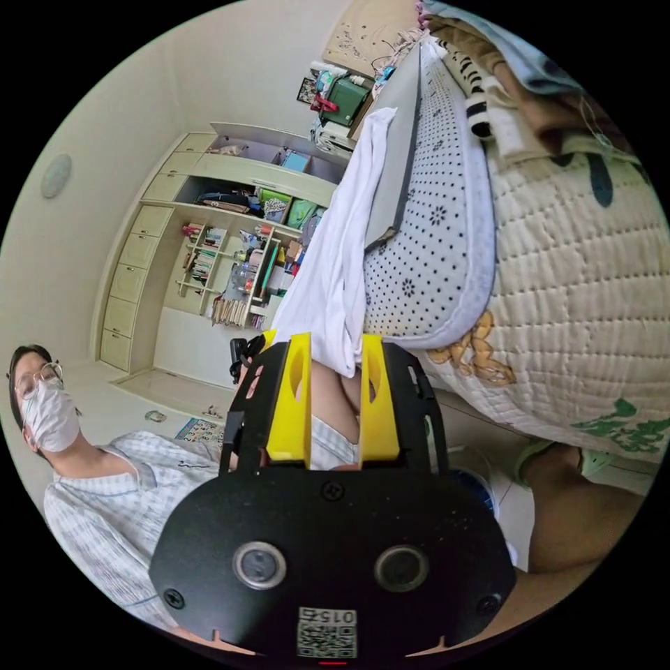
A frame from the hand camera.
What's the distance to the surface at <209, 354> from the camera position?
=> I'd say 2.58 m.
From where this photo was taken, how far away is the surface at <175, 295>?
=> It's about 2.31 m away.
What's the distance to the surface at <271, 213> from the camera position?
=> About 2.06 m from the camera.
